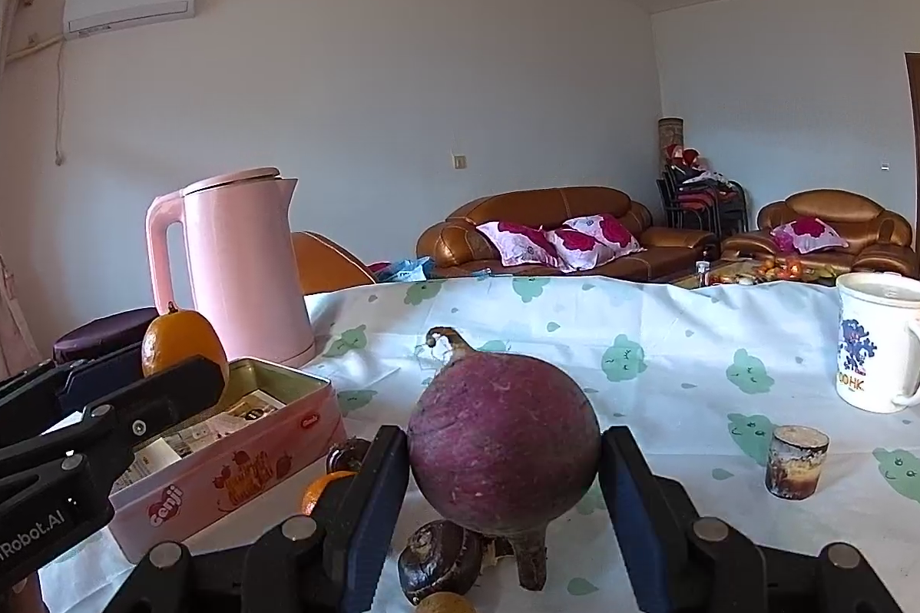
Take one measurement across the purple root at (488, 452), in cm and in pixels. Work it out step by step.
Physical size ≈ 4.5 cm
Opposite edges: (411, 415), (582, 497)
Size in pixels = √((582 − 411)² + (497 − 415)²) = 190 px
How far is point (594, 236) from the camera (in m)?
3.002
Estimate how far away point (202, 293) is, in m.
0.454
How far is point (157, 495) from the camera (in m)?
0.205
